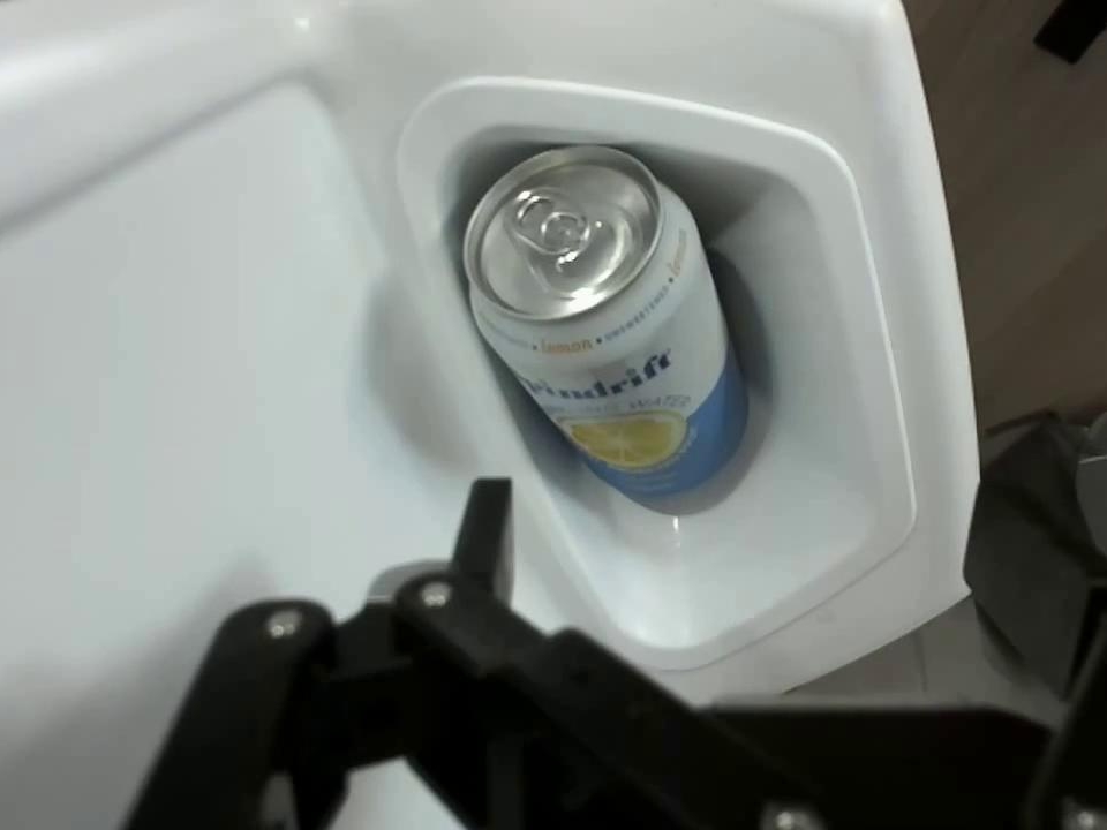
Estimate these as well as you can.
Tell me how far into the scene the can at 626,357 sits, measured from the camera. Measure in cm. Answer: The distance between the lens and the can at 626,357 is 24.1cm.
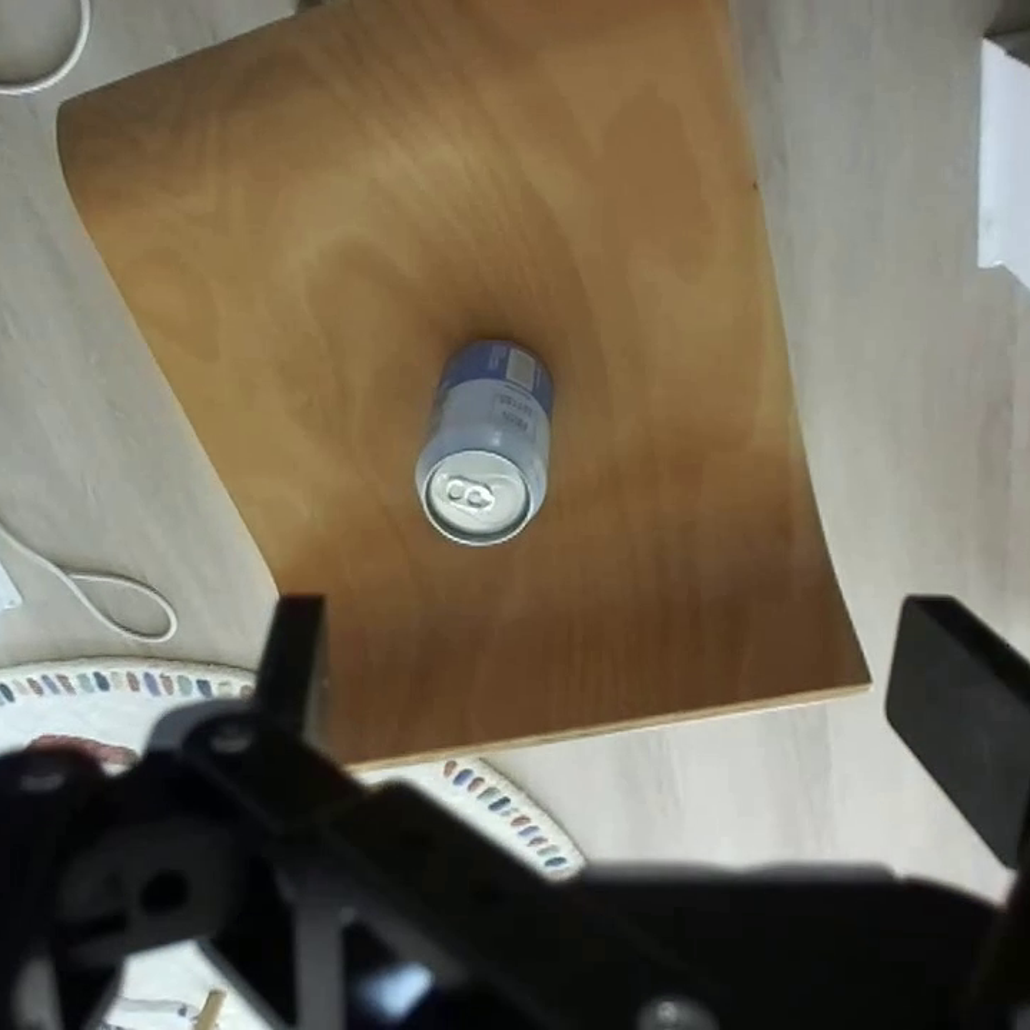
Tell me how far into the scene the can at 488,431 sits, measured from the camera. Measure in cm. Answer: The distance between the lens and the can at 488,431 is 53.8cm.
